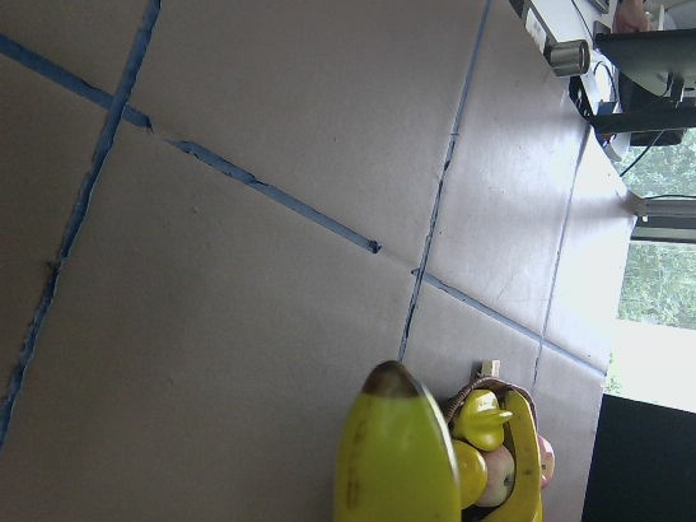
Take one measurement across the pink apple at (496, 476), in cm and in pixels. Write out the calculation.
Real span ~ 6.9 cm
Edges: (492, 505), (501, 446)
Span in pixels = sqrt((501 - 492)**2 + (505 - 446)**2) = 60 px
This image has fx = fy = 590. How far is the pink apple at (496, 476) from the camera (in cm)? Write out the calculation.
Distance from the camera = focal length * real span / span in pixels = 590 * 6.9 / 60 = 67.8 cm
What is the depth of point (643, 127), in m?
1.15
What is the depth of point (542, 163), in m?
0.93
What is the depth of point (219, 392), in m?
0.47
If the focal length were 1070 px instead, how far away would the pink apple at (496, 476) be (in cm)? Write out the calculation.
Distance from the camera = focal length * real span / span in pixels = 1070 * 6.9 / 60 = 123.0 cm
